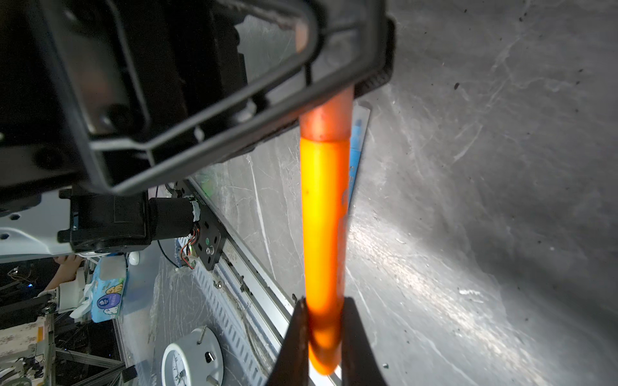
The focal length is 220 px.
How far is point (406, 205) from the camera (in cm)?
17.6
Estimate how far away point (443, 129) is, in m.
0.162
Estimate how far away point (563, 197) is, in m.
0.124
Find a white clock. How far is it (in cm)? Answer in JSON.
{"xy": [191, 365], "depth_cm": 28.2}
